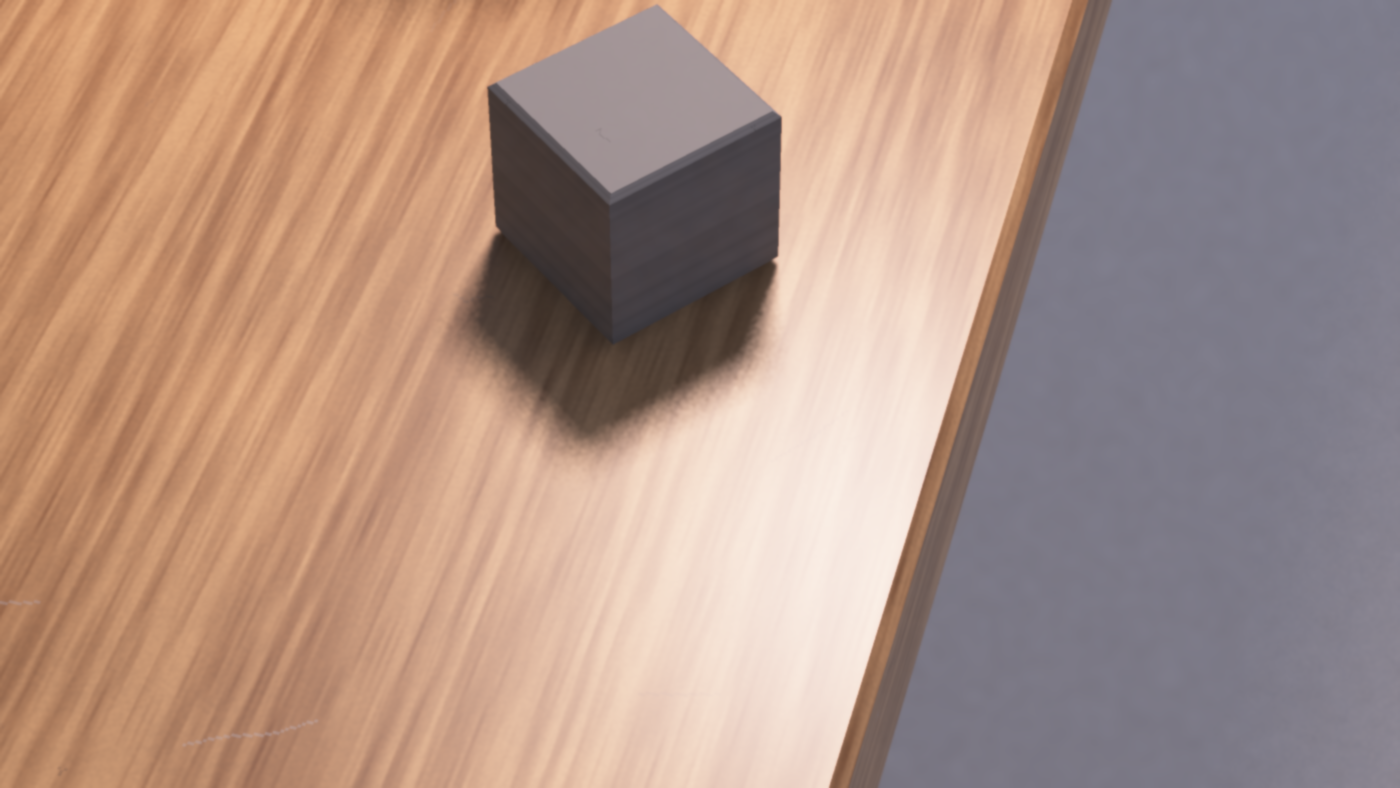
### Does the cube located at (635, 172) sit beyond the 30 cm mark from the camera?
yes

### Report the depth value at the spot at pixel (535, 78). A rough figure will do.
45 cm

### is the spot at pixel (213, 516) closer than 20 cm to the camera
no

### For this image, determine the depth of the spot at pixel (939, 543). A rough figure will do.
45 cm

### What distance is there between the spot at pixel (1050, 297) and the cube located at (635, 172)? A rough figure will do.
109 cm

### how about the spot at pixel (234, 115), is it farther than 30 cm from the camera
yes

### So how far away from us is the spot at pixel (1153, 661) in this picture? A rough figure will do.
138 cm

### Does the spot at pixel (719, 537) lie beyond 20 cm of the camera?
yes

